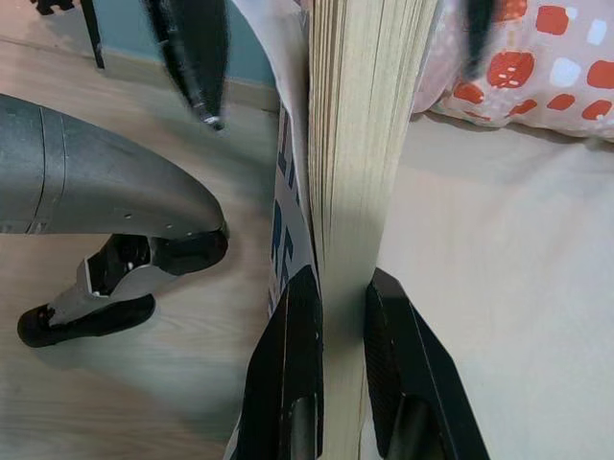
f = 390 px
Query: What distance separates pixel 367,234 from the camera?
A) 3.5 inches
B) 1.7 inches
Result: A)
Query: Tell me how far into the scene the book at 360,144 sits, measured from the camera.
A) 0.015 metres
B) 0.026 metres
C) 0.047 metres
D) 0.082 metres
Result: D)
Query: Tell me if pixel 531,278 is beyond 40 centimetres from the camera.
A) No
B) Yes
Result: A)
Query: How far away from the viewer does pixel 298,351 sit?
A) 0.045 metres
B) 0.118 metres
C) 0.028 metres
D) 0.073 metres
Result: D)
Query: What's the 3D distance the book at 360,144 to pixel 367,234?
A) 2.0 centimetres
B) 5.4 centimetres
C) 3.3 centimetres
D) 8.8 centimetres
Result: A)
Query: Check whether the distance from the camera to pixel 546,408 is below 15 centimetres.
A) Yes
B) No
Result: B)
